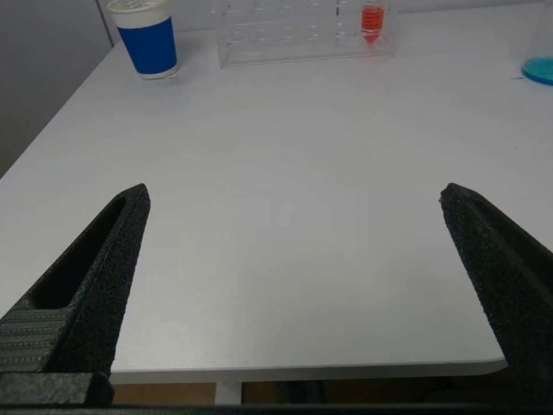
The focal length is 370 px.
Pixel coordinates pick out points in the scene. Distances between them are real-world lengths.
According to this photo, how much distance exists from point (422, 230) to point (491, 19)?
0.51m

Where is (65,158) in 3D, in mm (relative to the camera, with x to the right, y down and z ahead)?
(-223, -51, 385)

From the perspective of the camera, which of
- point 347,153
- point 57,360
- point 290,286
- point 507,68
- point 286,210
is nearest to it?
point 57,360

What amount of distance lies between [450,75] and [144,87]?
1.305 ft

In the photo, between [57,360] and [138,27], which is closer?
[57,360]

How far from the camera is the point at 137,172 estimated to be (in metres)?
0.36

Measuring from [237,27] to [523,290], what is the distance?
0.58m

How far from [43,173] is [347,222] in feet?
1.00

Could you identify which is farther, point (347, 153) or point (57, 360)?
point (347, 153)

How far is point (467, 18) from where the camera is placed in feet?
2.00

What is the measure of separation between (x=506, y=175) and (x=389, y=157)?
9.6 cm

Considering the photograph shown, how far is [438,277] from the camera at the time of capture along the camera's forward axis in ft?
0.81

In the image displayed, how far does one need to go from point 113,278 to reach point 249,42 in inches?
20.18

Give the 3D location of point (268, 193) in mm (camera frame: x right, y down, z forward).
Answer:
(-7, -12, 321)

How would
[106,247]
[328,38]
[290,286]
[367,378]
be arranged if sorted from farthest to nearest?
[328,38] → [290,286] → [367,378] → [106,247]

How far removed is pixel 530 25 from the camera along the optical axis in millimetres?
567

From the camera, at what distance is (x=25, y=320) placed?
70 millimetres

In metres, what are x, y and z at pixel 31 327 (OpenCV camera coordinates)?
(-0.046, 0.023, 0.069)

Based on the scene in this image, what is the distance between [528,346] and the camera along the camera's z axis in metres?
0.08

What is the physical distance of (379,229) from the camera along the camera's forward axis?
0.924 feet

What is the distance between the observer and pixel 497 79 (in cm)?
44.4

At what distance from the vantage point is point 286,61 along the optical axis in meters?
0.53
